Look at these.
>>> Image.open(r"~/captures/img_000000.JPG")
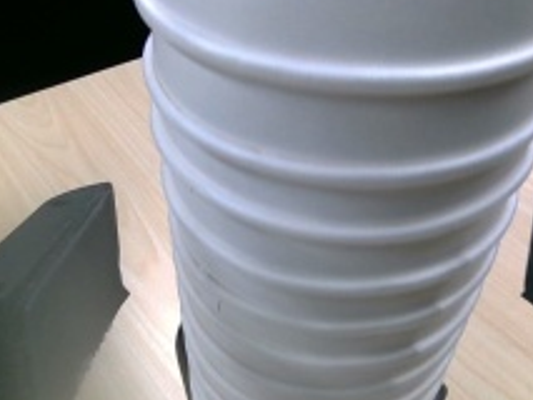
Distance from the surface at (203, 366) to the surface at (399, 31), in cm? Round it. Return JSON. {"result_cm": 11}
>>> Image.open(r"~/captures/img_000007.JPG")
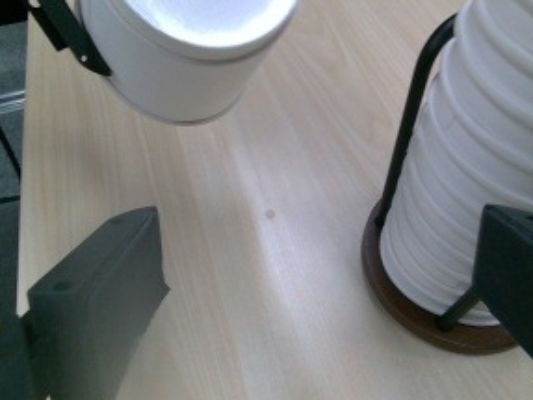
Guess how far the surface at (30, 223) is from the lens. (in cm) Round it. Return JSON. {"result_cm": 26}
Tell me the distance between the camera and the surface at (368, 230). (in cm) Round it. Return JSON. {"result_cm": 23}
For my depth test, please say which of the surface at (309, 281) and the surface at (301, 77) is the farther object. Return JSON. {"result": "surface at (301, 77)"}
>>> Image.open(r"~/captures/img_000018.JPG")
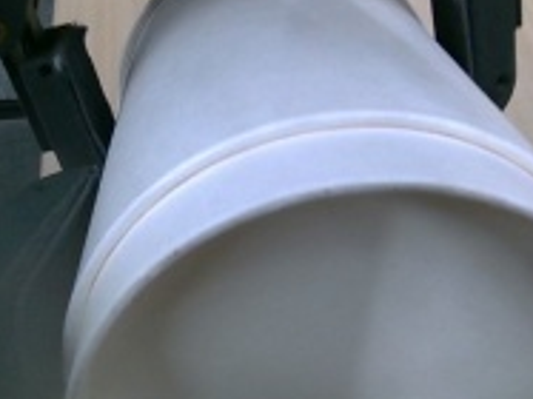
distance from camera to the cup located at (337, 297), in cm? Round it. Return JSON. {"result_cm": 7}
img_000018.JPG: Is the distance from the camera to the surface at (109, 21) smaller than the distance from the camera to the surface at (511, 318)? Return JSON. {"result": false}
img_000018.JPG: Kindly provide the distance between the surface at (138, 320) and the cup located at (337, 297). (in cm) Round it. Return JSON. {"result_cm": 2}
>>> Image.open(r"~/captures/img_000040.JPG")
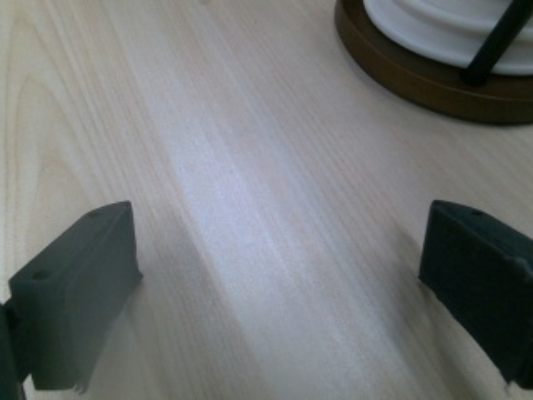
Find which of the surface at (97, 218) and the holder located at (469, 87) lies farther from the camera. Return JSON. {"result": "holder located at (469, 87)"}
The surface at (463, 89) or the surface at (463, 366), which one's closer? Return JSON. {"result": "surface at (463, 366)"}
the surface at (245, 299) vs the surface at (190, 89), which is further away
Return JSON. {"result": "surface at (190, 89)"}
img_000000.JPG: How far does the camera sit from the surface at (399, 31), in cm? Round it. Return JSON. {"result_cm": 7}
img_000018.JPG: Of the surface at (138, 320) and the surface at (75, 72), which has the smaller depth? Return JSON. {"result": "surface at (138, 320)"}
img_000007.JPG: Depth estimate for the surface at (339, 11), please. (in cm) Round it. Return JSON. {"result_cm": 39}
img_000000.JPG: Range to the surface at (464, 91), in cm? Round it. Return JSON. {"result_cm": 8}
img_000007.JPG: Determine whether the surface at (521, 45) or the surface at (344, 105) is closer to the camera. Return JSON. {"result": "surface at (521, 45)"}
